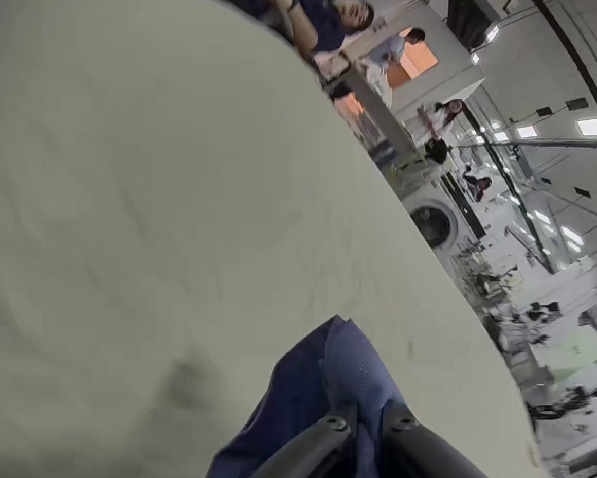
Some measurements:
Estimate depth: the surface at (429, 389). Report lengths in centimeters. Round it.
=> 36 centimeters
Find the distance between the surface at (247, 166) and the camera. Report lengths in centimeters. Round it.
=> 33 centimeters
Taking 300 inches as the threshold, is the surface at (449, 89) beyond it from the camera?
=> nope
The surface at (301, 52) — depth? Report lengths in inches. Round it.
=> 47 inches
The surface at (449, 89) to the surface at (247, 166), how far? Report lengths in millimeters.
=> 7119 millimeters
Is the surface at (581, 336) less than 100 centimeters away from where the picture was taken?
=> nope
